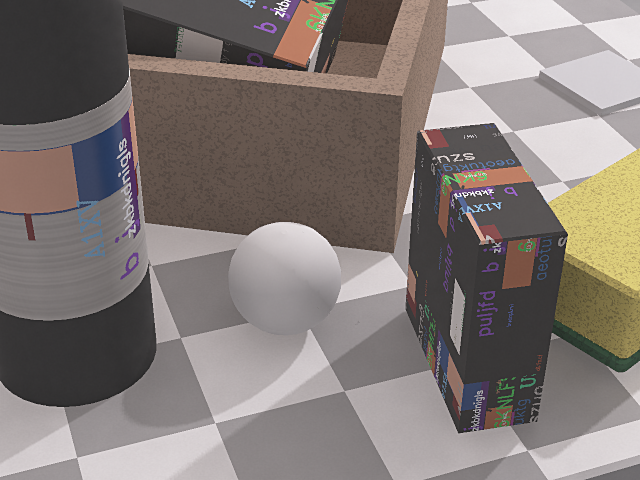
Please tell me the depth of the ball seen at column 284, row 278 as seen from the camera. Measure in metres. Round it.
0.41

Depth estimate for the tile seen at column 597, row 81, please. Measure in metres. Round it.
0.60

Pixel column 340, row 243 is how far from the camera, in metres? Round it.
0.48

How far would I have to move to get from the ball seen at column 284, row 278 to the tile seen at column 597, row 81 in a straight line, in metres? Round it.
0.26

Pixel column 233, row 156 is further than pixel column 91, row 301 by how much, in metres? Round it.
0.09

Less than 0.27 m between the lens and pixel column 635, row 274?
no

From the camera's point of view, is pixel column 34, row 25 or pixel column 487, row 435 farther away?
pixel column 487, row 435

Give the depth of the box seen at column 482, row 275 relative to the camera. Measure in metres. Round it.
0.36

